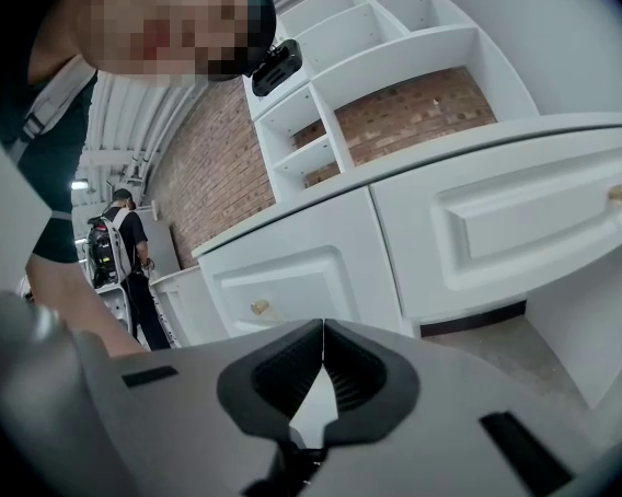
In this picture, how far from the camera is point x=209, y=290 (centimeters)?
34.4 cm
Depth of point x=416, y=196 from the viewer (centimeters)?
12.7 cm
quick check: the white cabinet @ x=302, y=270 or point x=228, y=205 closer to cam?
the white cabinet @ x=302, y=270
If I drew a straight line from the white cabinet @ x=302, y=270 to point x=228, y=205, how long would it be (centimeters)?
126.9 cm
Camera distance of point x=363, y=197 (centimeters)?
15.0 cm
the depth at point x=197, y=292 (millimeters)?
809 mm
